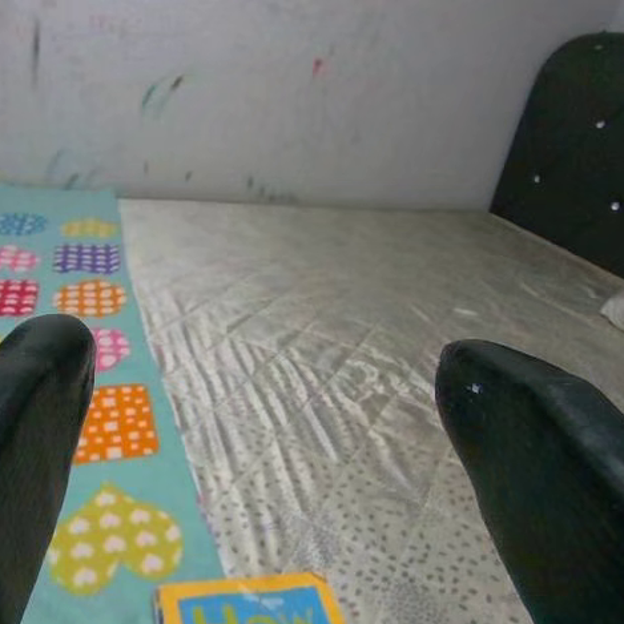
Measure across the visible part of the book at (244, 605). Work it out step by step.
Physical span ~ 15.5 cm
Opposite edges: (155, 605), (335, 605)
Apparent span = 335 - 155 = 180 px
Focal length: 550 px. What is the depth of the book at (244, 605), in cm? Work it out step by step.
Depth = focal length * physical span / apparent span = 550 * 15.5 / 180 = 47.4 cm
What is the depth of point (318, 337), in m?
0.884
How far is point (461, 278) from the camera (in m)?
1.206
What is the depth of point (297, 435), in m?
0.664
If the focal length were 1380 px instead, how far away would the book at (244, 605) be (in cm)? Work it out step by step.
Depth = focal length * physical span / apparent span = 1380 * 15.5 / 180 = 118.8 cm
